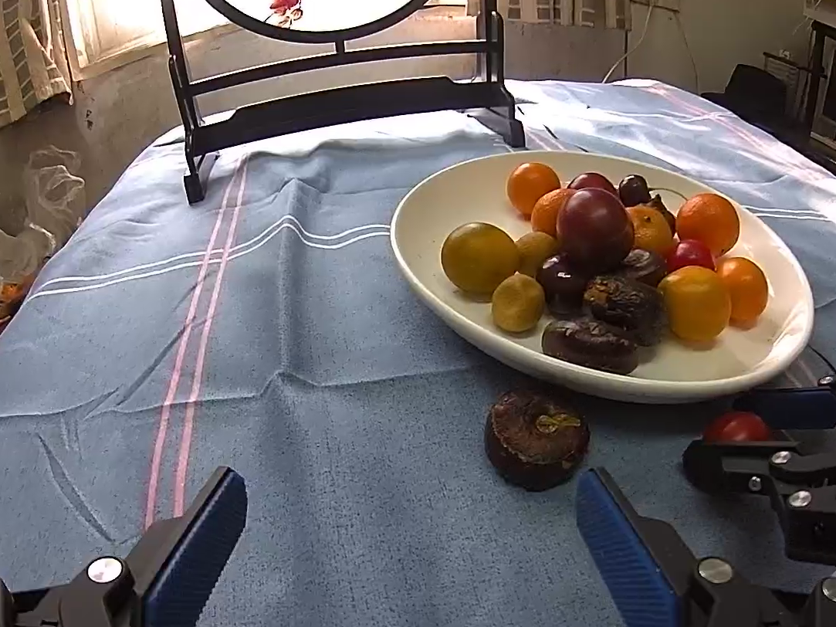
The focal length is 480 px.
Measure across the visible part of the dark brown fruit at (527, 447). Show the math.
Actual size ~ 3.7 cm
Edge pixels: (507, 482), (556, 400)
Size in pixels = sqrt((556 - 507)**2 + (482 - 400)**2) = 96 px
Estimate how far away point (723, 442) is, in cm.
14.7
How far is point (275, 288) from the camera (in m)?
0.265
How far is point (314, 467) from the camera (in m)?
0.181
